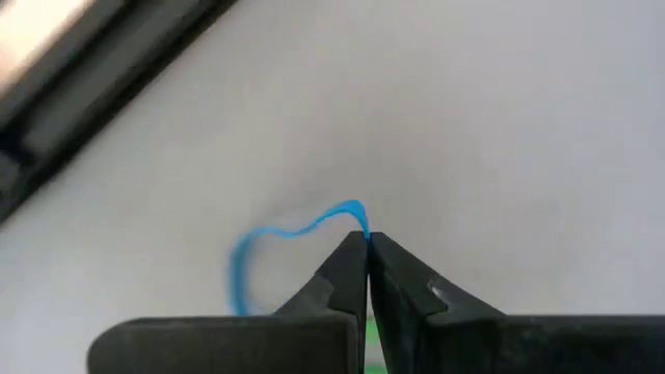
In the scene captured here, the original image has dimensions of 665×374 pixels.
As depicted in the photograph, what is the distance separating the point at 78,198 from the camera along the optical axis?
0.395 feet

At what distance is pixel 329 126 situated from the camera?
0.12 meters

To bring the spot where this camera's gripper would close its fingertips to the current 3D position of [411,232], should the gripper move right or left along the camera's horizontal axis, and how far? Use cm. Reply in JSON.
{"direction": "right", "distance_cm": 2.0}

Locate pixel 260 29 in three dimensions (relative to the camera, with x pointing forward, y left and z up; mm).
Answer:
(110, 25, 53)

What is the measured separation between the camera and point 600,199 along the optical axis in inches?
5.20

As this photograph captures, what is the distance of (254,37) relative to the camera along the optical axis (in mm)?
111

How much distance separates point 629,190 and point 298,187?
130 mm

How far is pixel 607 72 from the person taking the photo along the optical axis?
120 mm

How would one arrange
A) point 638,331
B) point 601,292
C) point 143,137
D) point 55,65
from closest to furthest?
point 638,331
point 55,65
point 143,137
point 601,292

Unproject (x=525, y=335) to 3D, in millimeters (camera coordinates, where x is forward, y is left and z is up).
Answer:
(35, -20, -15)

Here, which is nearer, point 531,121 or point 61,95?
point 61,95

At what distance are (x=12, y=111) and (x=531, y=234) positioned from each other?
18.2cm

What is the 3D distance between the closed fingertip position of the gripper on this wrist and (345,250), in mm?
21

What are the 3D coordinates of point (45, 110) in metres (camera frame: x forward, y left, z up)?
(0.099, 0.087, 0.024)

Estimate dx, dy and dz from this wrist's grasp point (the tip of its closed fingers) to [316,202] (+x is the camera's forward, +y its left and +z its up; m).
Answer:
(0.016, 0.017, 0.015)

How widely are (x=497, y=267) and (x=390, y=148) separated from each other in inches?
2.65

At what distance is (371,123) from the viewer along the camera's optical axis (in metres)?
0.12

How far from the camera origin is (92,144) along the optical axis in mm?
116

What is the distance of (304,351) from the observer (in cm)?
3.6

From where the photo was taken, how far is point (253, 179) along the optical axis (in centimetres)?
12.2

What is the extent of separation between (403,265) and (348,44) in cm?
7.6

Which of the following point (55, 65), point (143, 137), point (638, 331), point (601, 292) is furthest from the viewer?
point (601, 292)

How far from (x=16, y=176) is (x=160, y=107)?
0.05 meters

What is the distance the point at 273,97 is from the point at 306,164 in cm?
2.6

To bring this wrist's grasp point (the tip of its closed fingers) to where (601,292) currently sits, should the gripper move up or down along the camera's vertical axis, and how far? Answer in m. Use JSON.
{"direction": "down", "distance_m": 0.025}

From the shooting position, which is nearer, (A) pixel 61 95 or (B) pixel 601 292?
(A) pixel 61 95
